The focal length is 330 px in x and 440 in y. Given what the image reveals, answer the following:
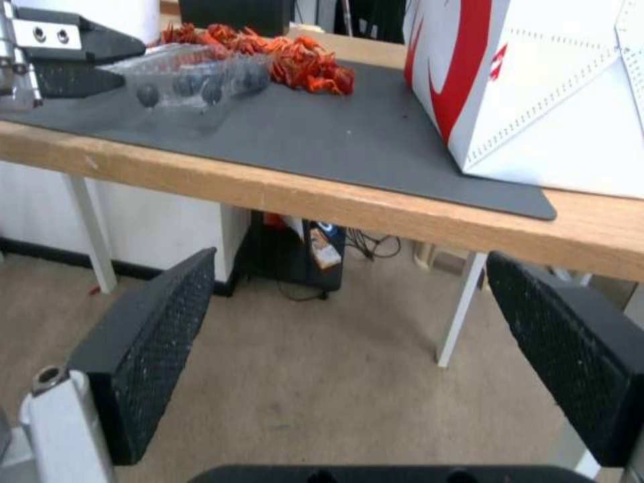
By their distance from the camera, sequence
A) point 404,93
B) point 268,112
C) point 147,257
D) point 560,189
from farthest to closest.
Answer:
point 147,257 > point 404,93 > point 268,112 > point 560,189

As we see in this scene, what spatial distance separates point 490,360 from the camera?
1.198 m

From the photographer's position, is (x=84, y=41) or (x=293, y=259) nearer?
(x=84, y=41)

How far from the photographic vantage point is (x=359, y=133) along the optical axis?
1.202 feet

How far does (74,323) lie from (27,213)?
0.419 metres

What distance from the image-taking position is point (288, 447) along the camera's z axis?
3.047 feet

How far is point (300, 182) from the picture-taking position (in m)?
0.282

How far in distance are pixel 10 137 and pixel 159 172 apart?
14.1 cm

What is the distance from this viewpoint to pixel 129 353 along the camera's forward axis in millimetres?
71

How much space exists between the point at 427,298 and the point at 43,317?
4.782 ft

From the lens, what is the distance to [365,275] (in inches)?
56.56

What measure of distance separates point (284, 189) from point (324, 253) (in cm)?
107.0

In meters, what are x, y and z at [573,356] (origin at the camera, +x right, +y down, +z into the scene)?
(0.064, 0.021, 0.083)

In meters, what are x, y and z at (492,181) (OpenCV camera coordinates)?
(0.164, -0.047, 0.313)

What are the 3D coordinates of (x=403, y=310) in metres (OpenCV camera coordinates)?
(0.326, 0.198, 1.323)

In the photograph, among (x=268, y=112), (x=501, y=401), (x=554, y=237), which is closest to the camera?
(x=554, y=237)

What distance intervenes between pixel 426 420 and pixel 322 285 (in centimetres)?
51.7

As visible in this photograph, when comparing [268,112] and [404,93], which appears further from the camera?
[404,93]

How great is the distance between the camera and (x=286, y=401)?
102.1 centimetres

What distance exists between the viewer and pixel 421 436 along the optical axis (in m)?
0.988

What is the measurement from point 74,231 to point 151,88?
4.136 feet

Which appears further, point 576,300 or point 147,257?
point 147,257

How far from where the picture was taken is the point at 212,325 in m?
1.189
